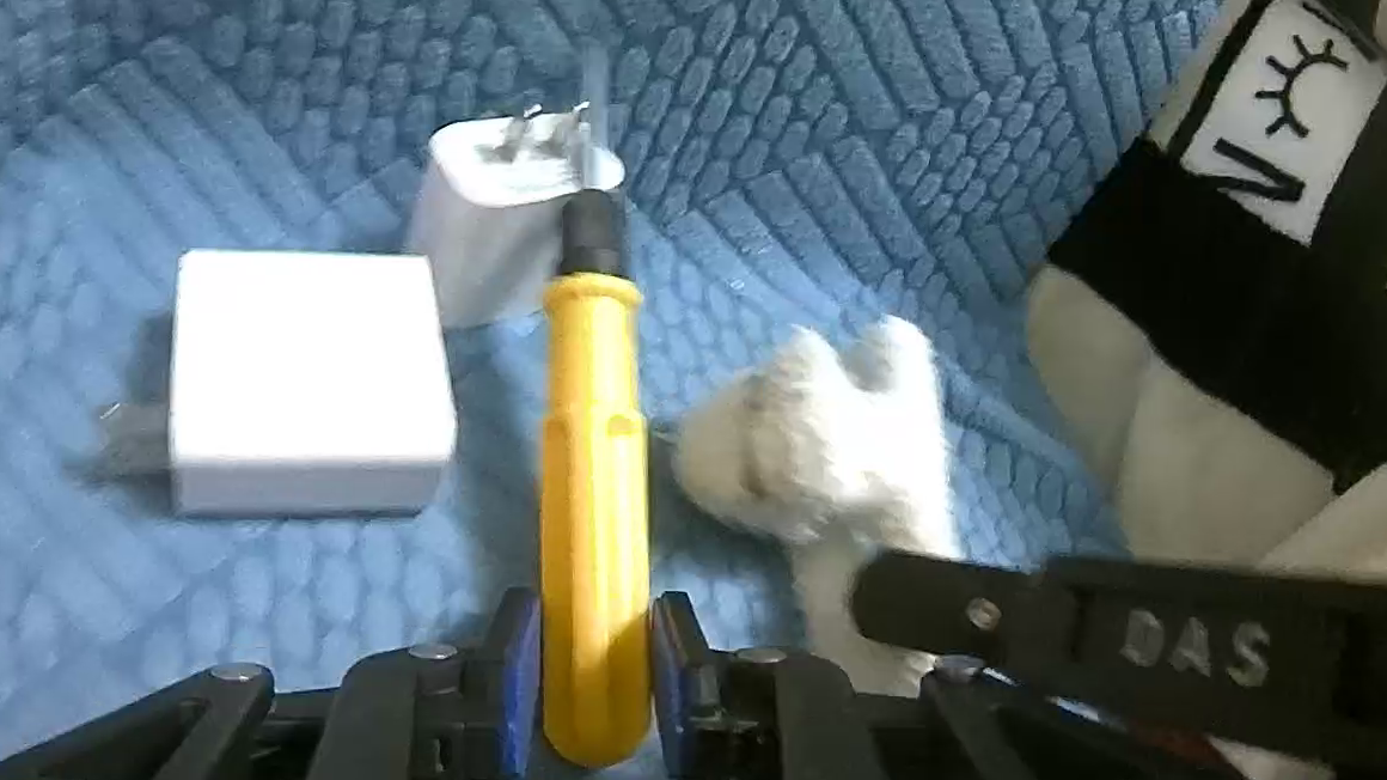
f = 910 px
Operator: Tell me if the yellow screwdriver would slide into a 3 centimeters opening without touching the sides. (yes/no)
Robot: Yes.
